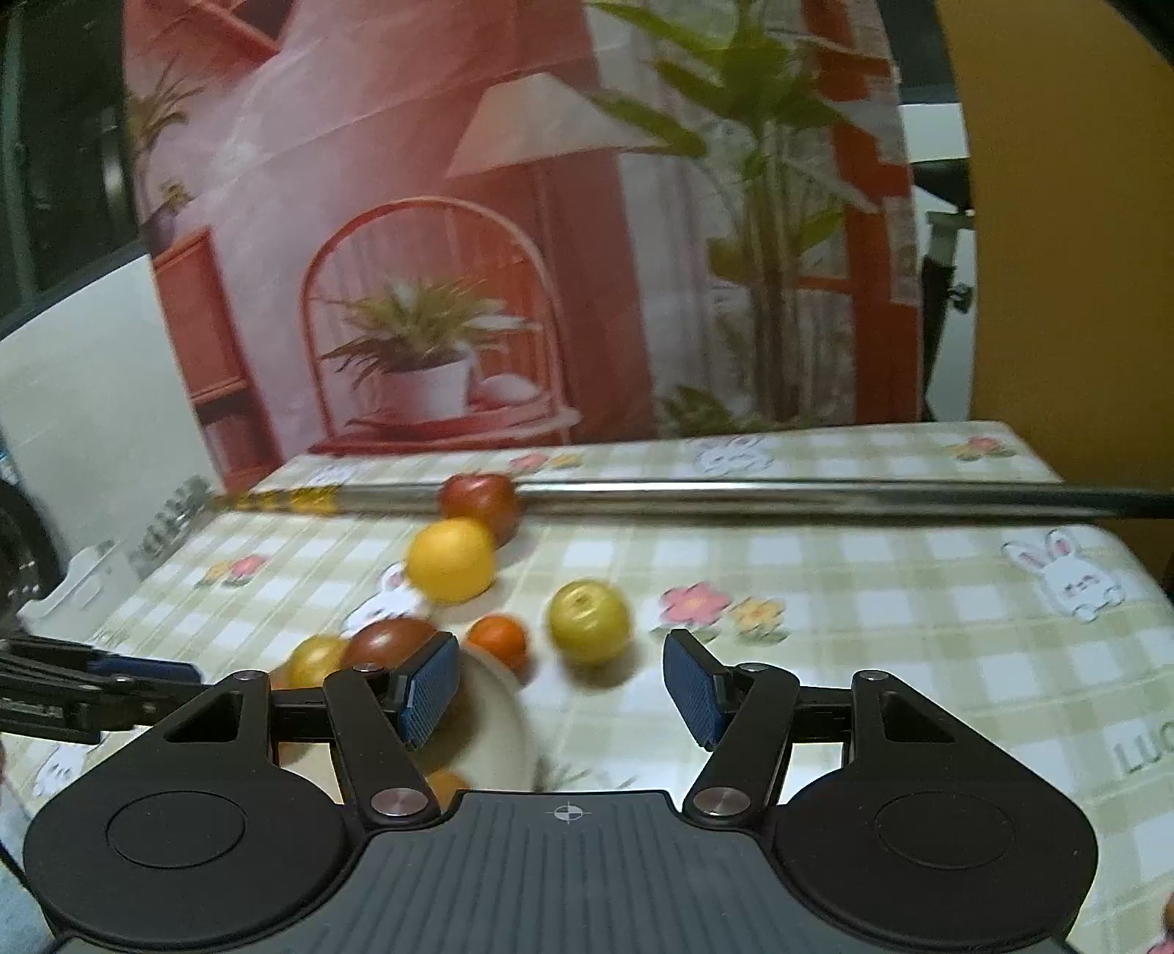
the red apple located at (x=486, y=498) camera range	393 mm
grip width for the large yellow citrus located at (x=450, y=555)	59 mm
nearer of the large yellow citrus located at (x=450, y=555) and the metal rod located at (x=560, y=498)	the large yellow citrus
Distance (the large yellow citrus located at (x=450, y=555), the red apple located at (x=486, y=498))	61 mm
